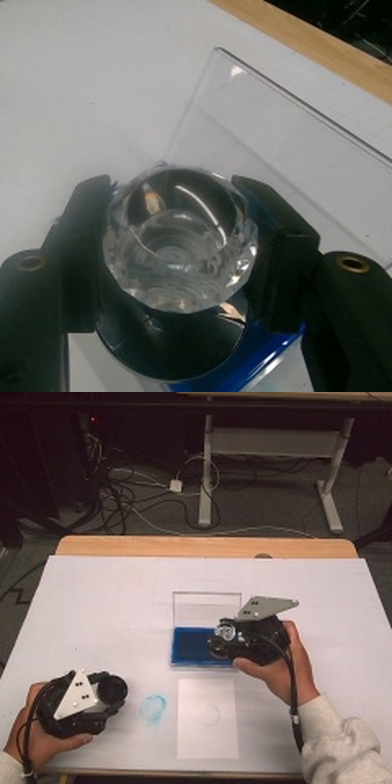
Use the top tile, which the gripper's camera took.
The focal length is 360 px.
depth of the box lid at (302,172)
(in meters)
Answer:
0.234
Could you estimate how far the point at (278,250) is from the camera (meters)?
Answer:
0.079
Tell me if the point at (41,61) is beyond 0.8 m from the camera.
Answer:
no
0.2 m — is the point at (324,108) closer than that to the camera?
Answer:
no
What's the depth to the point at (210,28) (meters)?
Answer:
0.401
